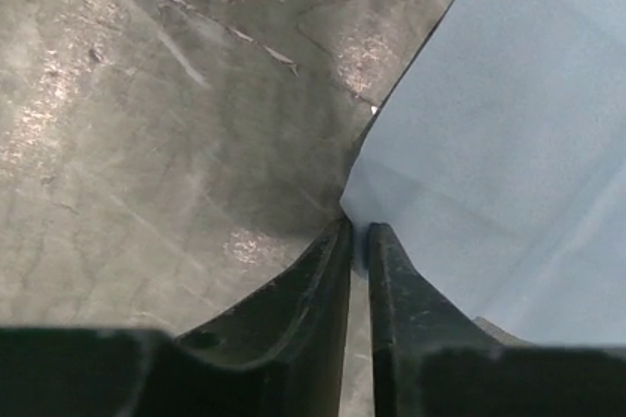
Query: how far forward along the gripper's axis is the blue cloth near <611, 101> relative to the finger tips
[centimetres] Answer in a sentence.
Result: Ignoring sideways offset, the blue cloth near <611, 101> is ahead of the fingertips along the gripper's axis by 2.9 cm.
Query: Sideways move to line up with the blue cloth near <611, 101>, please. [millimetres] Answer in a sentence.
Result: The lateral offset of the blue cloth near <611, 101> from the gripper fingertips is 65 mm right.
